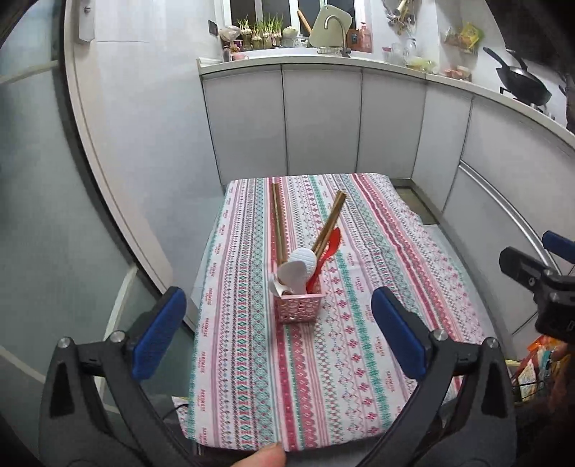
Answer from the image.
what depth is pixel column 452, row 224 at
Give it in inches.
about 32.8 inches
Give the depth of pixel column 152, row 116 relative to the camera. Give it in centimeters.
about 53.5 centimeters
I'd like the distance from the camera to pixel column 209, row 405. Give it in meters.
about 0.256 meters
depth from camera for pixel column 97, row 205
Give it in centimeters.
about 24.8 centimeters
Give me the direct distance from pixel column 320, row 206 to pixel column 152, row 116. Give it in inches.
about 22.7 inches
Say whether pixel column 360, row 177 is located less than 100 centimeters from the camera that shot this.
yes
